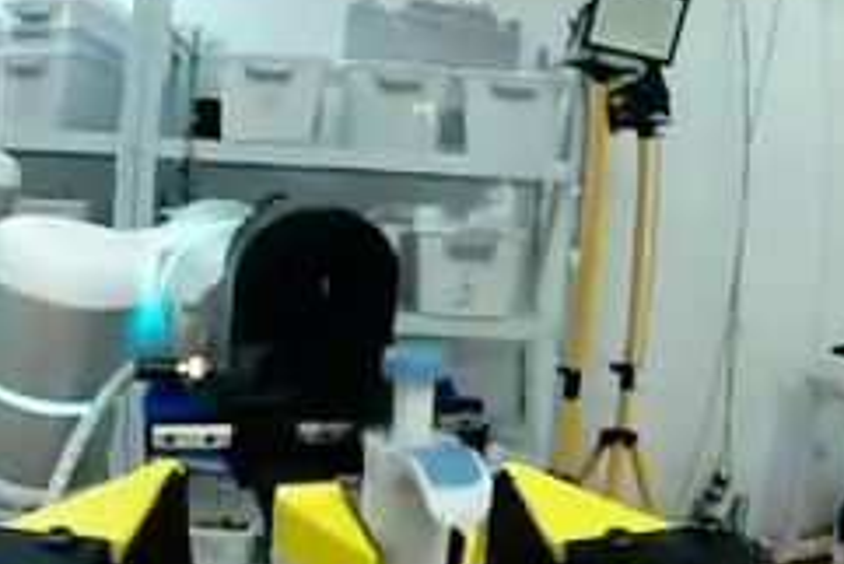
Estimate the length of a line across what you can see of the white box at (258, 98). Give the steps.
Real size ≈ 26.6 cm
Endpoints: (222, 98), (323, 98)
Size in the image = 323 − 222 = 101 px
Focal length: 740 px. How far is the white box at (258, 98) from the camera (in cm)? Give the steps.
Distance from the camera = focal length × real size / size in the image = 740 × 26.6 / 101 = 194.9 cm
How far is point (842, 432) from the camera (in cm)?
235.0
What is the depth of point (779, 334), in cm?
243.9
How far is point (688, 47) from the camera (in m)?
2.459
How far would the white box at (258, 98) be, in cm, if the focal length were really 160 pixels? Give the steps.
Distance from the camera = focal length × real size / size in the image = 160 × 26.6 / 101 = 42.1 cm
